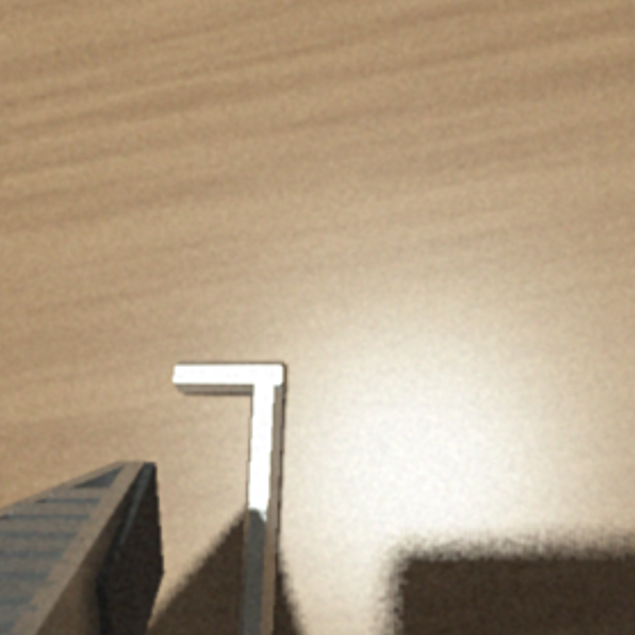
Camera-to-hex key at pixel x=258, y=479 range (m)? A rough figure will do. Approximately 0.18 meters.
Work out how far the hex key at pixel x=258, y=479 is from the spot at x=399, y=403. [m] A rough figure will do. roughly 0.03 meters
From this vantage point, how far off is the spot at x=586, y=422 (m)? A rough figure will do. Around 0.18 meters.
Estimate the distance between the camera and the spot at x=451, y=333. [m] A rough figure will do. I'd estimate 0.18 meters.
How far away from the viewer does the spot at x=565, y=73 sit (m)? A rough figure will do. Close to 0.19 meters.
